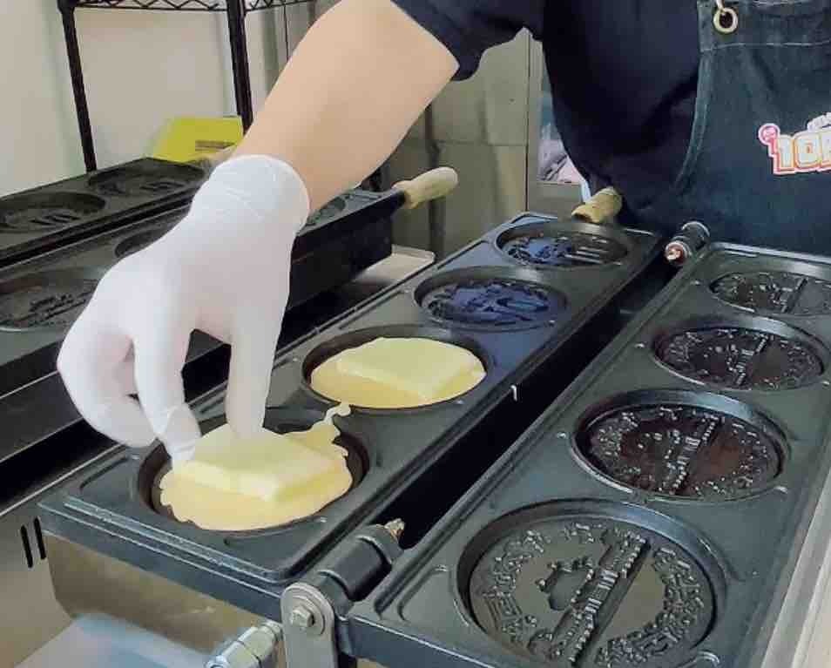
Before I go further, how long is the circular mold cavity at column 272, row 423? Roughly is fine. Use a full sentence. The real-world length of the circular mold cavity at column 272, row 423 comes to approximately 12 centimetres.
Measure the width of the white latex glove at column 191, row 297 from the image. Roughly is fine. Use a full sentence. The physical width of the white latex glove at column 191, row 297 comes out to 9 centimetres.
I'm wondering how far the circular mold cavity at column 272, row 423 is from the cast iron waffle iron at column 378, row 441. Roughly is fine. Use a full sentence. The distance from the cast iron waffle iron at column 378, row 441 to the circular mold cavity at column 272, row 423 is 7 centimetres.
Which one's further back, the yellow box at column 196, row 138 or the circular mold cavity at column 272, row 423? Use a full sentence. Between the yellow box at column 196, row 138 and the circular mold cavity at column 272, row 423, the greater distance from the camera belongs to the yellow box.
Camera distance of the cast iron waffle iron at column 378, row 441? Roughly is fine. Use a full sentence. The distance between the lens and the cast iron waffle iron at column 378, row 441 is 80 centimetres.
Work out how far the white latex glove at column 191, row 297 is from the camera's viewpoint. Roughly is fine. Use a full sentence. Seen from the camera, the white latex glove at column 191, row 297 lies at a depth of 77 centimetres.
